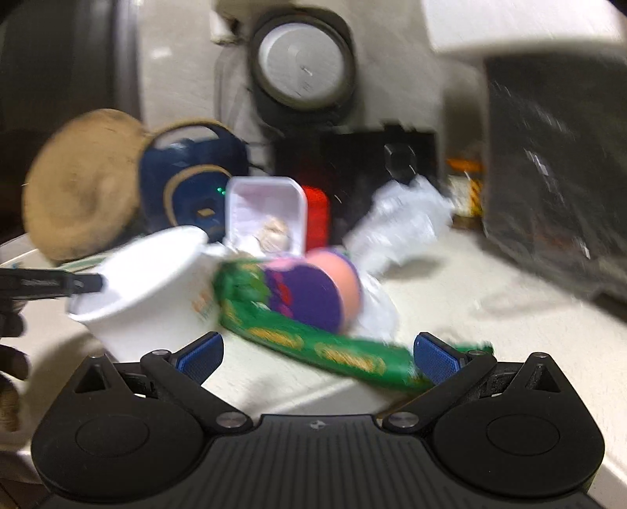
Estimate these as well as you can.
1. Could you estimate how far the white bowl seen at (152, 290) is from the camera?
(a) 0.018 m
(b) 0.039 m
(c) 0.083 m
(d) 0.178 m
d
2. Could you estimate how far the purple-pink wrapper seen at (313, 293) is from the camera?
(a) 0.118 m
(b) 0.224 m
b
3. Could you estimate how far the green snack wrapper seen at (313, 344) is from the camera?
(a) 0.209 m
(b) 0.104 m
a
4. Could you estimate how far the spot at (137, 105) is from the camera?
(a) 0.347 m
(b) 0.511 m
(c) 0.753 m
b
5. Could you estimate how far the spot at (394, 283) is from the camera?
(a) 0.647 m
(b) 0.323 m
b
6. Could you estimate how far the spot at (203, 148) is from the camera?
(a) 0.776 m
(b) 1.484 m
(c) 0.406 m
c
